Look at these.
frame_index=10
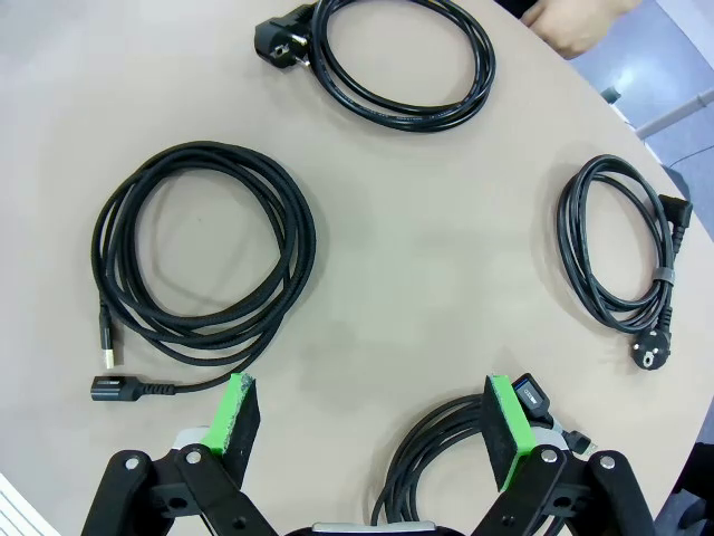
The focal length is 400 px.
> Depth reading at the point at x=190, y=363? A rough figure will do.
219 mm
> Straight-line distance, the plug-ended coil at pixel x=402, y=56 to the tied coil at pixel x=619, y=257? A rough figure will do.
246 mm
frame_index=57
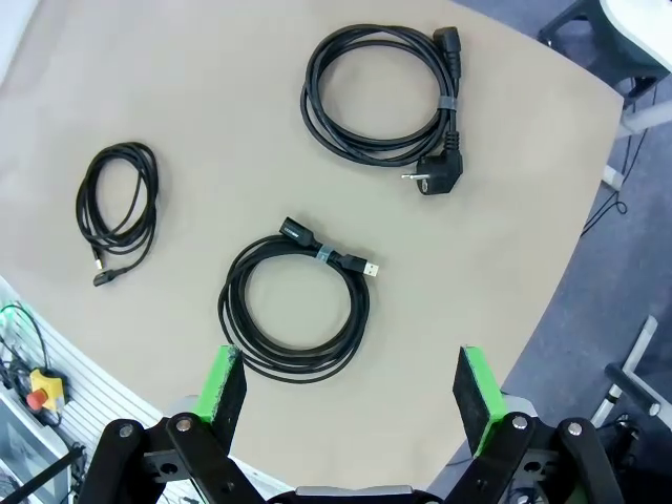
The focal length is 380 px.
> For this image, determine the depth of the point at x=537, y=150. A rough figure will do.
334 mm
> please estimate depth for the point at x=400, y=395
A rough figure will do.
387 mm
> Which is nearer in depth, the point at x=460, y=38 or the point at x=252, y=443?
the point at x=460, y=38
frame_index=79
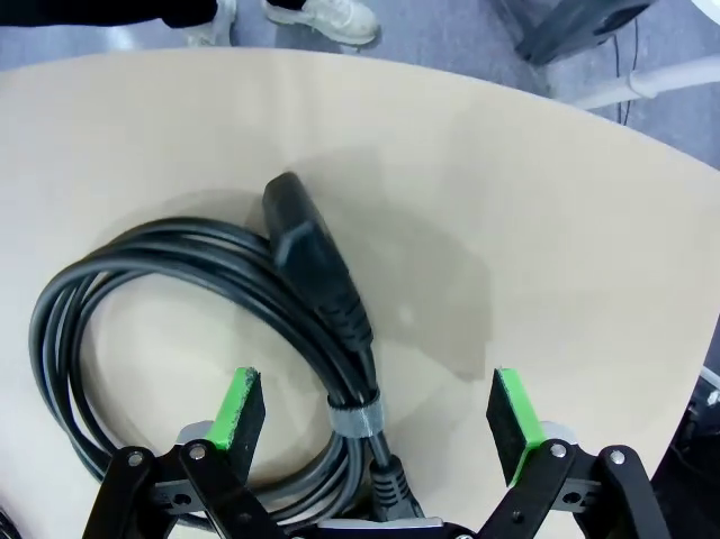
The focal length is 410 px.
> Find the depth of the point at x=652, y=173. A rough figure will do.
135 mm
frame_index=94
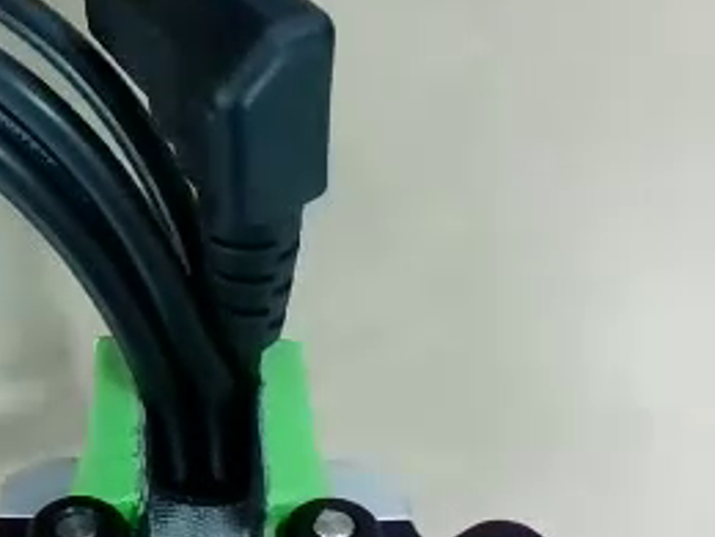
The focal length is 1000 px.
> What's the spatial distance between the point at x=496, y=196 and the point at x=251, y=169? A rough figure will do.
101 mm
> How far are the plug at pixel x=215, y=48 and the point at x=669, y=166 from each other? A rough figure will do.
134 mm
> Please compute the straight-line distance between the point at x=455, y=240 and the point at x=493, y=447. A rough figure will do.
54 mm
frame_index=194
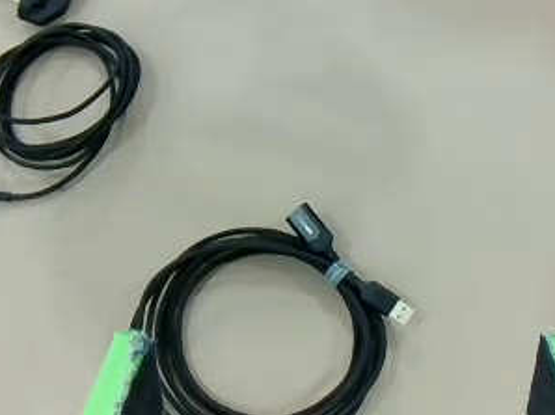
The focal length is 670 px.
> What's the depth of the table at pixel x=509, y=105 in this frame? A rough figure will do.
472 mm
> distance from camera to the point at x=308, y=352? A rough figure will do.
424 mm
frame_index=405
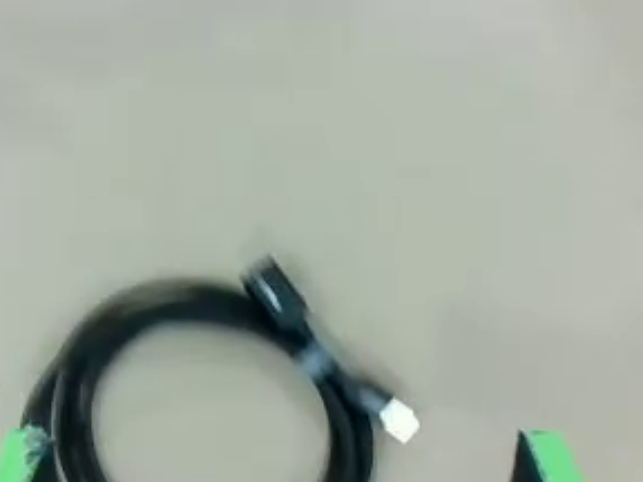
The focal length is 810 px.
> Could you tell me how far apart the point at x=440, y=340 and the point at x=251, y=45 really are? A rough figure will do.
170 mm
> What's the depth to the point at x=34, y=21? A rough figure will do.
385 mm
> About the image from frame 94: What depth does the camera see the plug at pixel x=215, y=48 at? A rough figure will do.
105 mm
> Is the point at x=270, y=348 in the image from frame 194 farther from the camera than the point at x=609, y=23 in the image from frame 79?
nope
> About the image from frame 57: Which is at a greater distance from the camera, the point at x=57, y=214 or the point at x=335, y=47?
the point at x=57, y=214
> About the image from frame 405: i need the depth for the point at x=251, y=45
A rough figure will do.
390 mm
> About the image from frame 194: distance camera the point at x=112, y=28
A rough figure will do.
549 mm
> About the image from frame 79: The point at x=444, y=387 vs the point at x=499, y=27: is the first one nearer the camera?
yep
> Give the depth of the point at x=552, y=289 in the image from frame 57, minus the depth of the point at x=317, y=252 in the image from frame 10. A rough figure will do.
91 mm
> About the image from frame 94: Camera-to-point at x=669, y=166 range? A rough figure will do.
209 mm
